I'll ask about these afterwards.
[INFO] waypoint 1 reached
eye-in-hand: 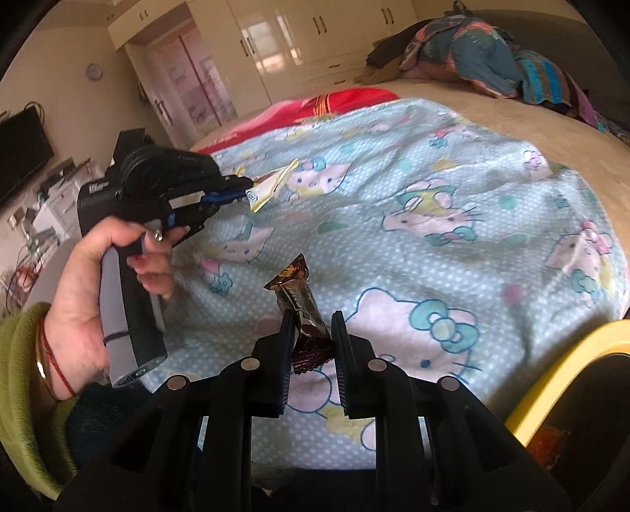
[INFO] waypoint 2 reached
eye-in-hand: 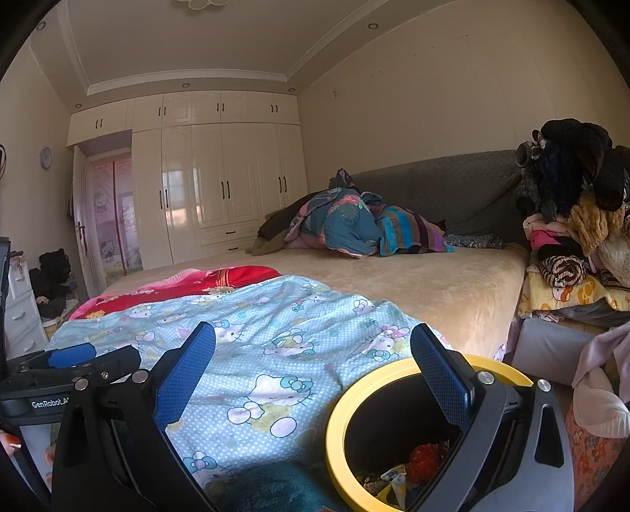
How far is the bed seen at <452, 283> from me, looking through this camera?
67.4 cm

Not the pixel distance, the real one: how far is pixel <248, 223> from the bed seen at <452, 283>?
273.6 cm

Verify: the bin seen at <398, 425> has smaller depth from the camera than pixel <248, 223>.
yes

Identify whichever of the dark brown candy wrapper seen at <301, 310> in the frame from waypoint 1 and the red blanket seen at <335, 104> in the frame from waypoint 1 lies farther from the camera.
the red blanket

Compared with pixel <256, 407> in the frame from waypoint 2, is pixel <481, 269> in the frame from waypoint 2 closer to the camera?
no

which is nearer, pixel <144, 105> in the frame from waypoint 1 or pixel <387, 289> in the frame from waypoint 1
pixel <387, 289> in the frame from waypoint 1

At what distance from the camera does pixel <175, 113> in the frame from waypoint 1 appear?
245.5 cm

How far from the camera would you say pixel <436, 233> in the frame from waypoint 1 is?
20.4 cm

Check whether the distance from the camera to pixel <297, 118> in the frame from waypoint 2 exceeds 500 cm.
no

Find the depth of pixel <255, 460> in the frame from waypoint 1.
12.5 cm

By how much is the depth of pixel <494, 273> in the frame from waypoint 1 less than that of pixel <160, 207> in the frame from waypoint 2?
227.1 cm

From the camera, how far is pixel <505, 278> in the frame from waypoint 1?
13.1 cm

